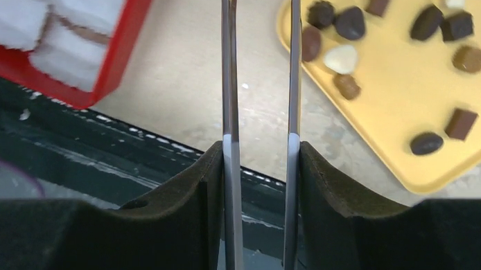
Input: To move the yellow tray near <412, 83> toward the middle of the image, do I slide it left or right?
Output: left
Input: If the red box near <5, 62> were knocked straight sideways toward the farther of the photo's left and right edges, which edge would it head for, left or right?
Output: right
